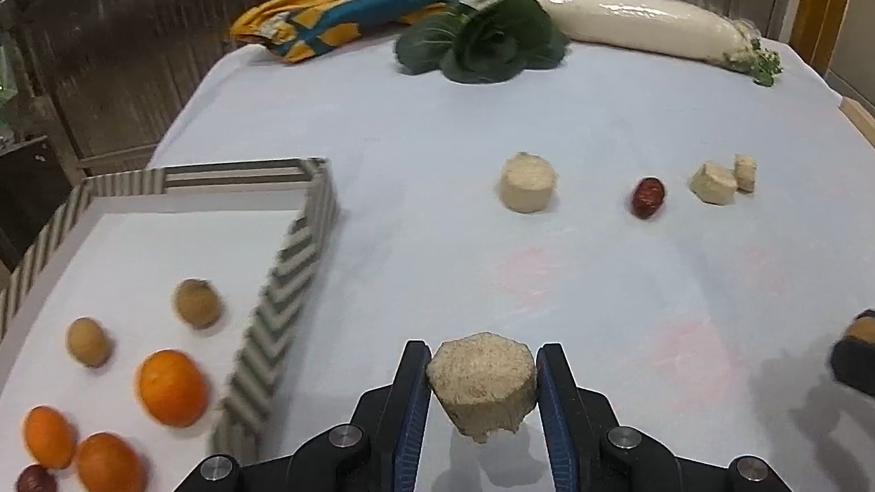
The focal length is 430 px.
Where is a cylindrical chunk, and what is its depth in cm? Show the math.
Pixel: (484, 394)
Edge pixels: (438, 401), (535, 367)
Apparent span = sqrt((535 - 438)^2 + (401 - 367)^2) = 103 px
Physical span ≈ 2.6 cm
Depth = focal length * physical span / apparent span = 430 * 2.6 / 103 = 10.9 cm
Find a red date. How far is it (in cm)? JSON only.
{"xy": [649, 198], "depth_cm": 23.6}
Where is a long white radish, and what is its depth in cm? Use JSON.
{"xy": [649, 22], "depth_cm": 41.0}
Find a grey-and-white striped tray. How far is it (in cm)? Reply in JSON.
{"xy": [291, 253], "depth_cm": 18.1}
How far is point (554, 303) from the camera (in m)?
0.203
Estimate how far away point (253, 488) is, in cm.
6.6
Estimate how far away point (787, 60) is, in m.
0.500
